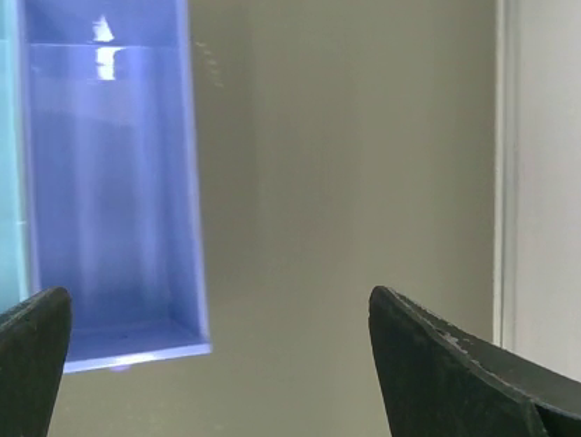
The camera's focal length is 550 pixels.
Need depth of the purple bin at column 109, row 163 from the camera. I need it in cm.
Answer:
30
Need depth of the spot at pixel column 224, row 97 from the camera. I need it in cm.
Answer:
33
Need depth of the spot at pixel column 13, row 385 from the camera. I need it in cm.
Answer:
10
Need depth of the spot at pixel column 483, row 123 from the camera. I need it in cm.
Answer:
40
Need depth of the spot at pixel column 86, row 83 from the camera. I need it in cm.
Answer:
30
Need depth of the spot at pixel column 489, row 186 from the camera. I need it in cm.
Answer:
40
